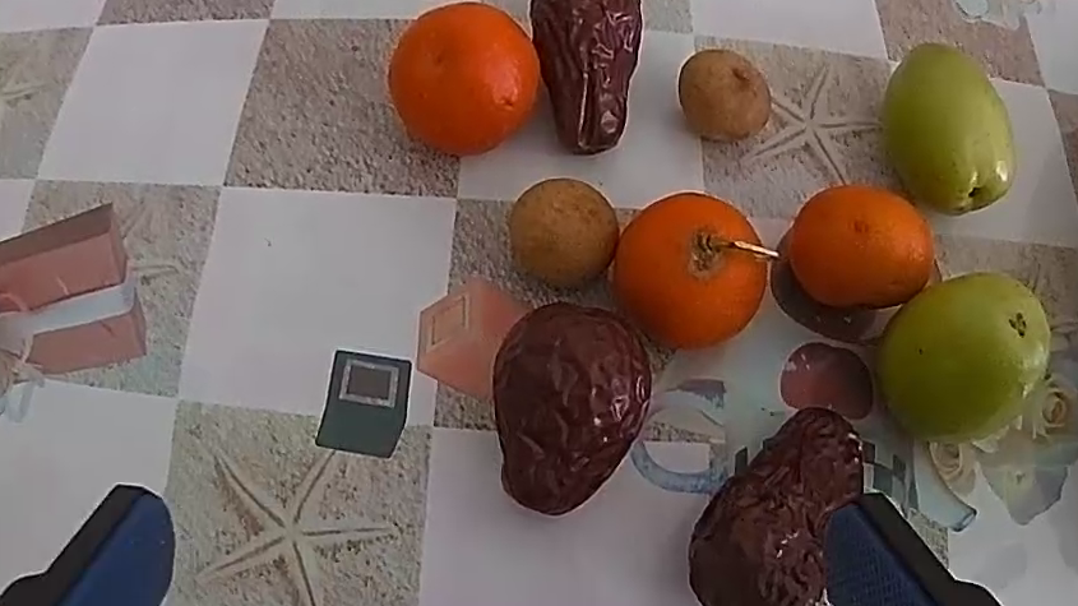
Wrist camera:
Prompt: Turn the image a quarter turn counterclockwise. Which of the dark wrinkled date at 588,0 or the small brown nut at 722,93 would then be further left?
1. the small brown nut
2. the dark wrinkled date
Response: 2.

Prompt: If the small brown nut at 722,93 swapped spots with whatever lies at the centre of the frame, would the small brown nut at 722,93 head left or right?
1. left
2. right
Response: 1.

Prompt: Suppose a caption reads 'the small brown nut at 722,93 appears on the right side of the orange at 461,75'. Is the caption correct?
1. yes
2. no
Response: 1.

